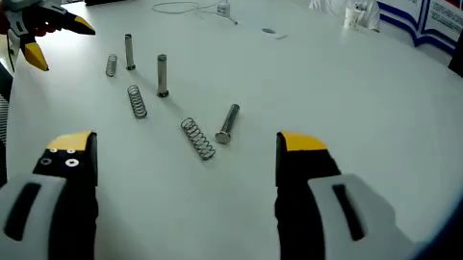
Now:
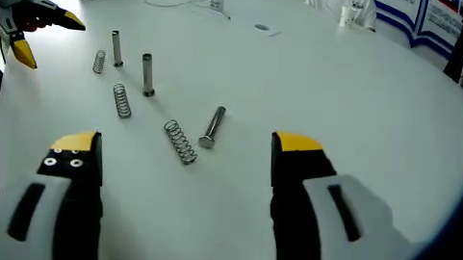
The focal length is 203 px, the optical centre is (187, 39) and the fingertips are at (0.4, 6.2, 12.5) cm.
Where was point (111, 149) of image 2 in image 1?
[124, 148]
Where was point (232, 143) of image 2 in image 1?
[244, 140]
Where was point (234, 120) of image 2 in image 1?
[246, 118]
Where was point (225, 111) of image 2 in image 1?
[239, 109]
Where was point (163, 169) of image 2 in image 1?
[178, 166]
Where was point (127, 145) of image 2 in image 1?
[143, 144]
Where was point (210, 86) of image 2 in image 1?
[222, 86]
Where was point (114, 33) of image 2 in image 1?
[126, 36]
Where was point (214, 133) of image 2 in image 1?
[229, 129]
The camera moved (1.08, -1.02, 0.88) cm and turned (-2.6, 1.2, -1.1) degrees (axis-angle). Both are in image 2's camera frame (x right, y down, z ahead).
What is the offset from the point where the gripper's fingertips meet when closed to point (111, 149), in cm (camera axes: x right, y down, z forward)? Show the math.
In image 1: (124, 148)
Lens distortion: too large to triangulate
Depth ≈ 17.2 cm
Right of the camera ≈ -7.7 cm
Down from the camera ≈ 11.1 cm
From the fingertips = (right, down, depth) - fingertips = (-7.7, 11.1, 17.2) - (0.4, 6.2, 12.5) = (-8.1, 4.9, 4.7) cm
If I closed now, would that point be between the fingertips? no
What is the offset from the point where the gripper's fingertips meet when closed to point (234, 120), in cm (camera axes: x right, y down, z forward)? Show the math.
In image 1: (246, 118)
Lens distortion: small
Corrected for the turn = (246, 118) rotated by (2.6, -1.2, 1.1) degrees = (239, 108)
Parallax in y = 108 - 120 = -12 px
Pixels from centre = 108 - 39 = 69 px
Depth = (focal length * move down - pixels from centre * move ahead) / parallax = (203 * (-1.02) - 69 * 0.88) / (-12) = (-207.06 - 60.72) / (-12) = -267.78 / (-12) = 22.3 cm
Right of the camera ≈ 5.6 cm
Down from the camera ≈ 9.7 cm
From the fingertips = (right, down, depth) - fingertips = (5.6, 9.7, 22.3) - (0.4, 6.2, 12.5) = (5.2, 3.5, 9.8) cm
If I closed now, would that point be between the fingertips? no
